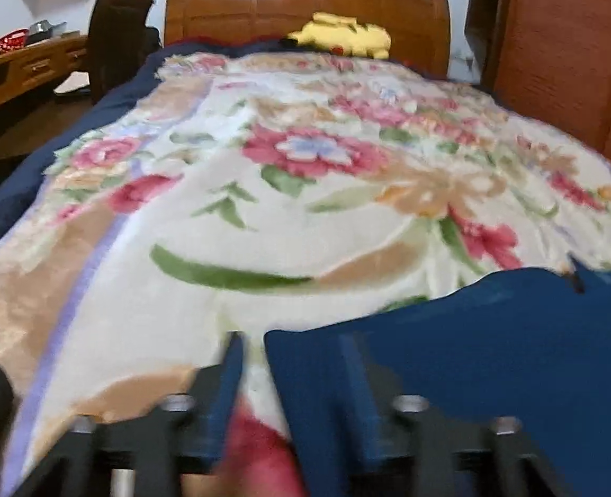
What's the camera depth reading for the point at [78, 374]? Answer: ~144mm
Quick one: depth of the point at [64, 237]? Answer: ~234mm
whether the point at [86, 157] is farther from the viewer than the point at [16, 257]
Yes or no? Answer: yes
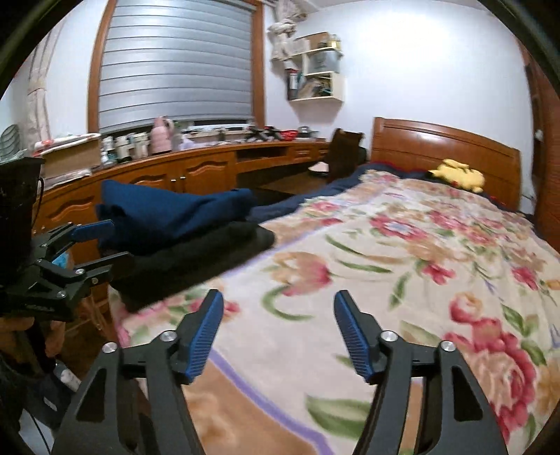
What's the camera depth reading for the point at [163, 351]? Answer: ~62mm
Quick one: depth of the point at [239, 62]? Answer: ~1411mm
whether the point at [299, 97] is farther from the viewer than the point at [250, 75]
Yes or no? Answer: yes
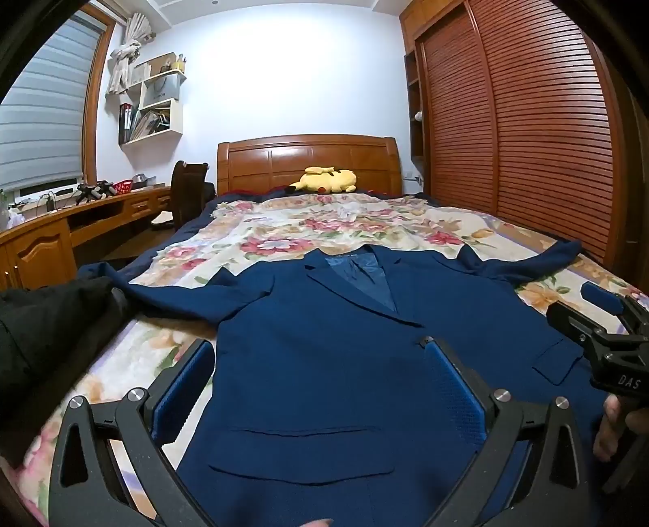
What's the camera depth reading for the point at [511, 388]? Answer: ~174mm
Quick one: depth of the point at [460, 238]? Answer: ~717mm
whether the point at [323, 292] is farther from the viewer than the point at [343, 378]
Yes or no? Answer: yes
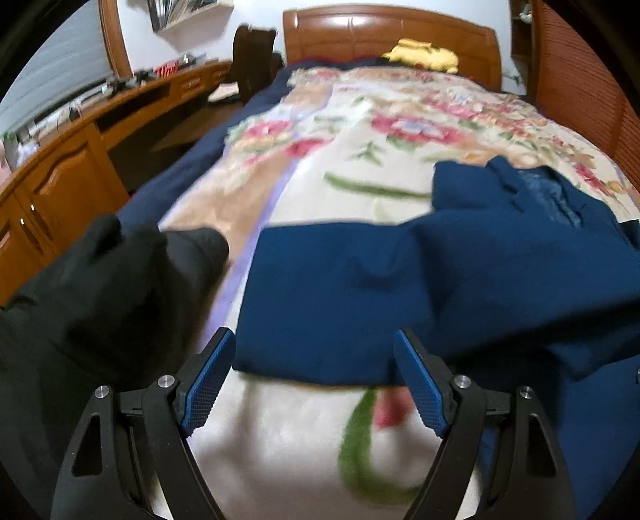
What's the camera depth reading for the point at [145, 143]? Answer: ~791mm
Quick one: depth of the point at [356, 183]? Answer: ~258mm
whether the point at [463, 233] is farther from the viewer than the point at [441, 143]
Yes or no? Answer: no
